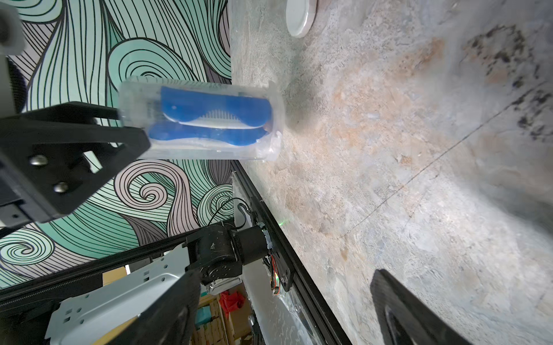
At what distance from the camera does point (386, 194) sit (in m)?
0.16

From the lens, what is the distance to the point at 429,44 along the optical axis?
119 millimetres

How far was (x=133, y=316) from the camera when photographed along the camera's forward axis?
0.30m

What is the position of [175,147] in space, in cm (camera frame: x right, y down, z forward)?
(-9.7, -2.0, 17.7)

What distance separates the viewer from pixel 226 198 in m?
0.71

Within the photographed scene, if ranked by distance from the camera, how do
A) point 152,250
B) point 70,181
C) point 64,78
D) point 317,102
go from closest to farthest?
point 70,181, point 317,102, point 64,78, point 152,250

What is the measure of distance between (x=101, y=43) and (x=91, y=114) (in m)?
0.31

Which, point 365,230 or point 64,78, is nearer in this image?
point 365,230

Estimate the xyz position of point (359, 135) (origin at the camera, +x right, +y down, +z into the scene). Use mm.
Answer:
(70, -29, 176)

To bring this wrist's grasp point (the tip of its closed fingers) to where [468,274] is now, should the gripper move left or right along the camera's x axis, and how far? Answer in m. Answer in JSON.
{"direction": "right", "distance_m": 0.115}

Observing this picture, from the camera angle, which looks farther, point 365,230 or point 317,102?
point 317,102

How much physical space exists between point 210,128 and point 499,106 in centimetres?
19.3

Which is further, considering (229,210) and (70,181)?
(229,210)

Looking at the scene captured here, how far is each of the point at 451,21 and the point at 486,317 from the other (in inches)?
6.42

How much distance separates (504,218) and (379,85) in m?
0.11

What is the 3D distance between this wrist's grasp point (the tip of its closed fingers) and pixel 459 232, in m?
0.11

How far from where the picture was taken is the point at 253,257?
14.87 inches

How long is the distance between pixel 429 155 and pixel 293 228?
22.5 cm

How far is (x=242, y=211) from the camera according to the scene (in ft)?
1.62

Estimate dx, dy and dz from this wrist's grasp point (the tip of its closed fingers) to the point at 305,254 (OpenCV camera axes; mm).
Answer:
(36, 68, 201)

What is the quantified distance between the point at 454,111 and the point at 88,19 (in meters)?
0.58

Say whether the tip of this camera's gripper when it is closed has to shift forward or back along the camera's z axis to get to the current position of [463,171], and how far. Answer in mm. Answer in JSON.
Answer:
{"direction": "forward", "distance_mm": 19}

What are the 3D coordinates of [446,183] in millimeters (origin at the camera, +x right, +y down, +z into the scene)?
(105, 8, 123)

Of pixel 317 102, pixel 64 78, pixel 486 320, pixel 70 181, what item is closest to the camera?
pixel 486 320

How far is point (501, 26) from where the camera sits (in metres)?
0.09

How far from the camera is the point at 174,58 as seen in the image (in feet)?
1.48

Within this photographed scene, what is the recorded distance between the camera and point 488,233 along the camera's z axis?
0.11m
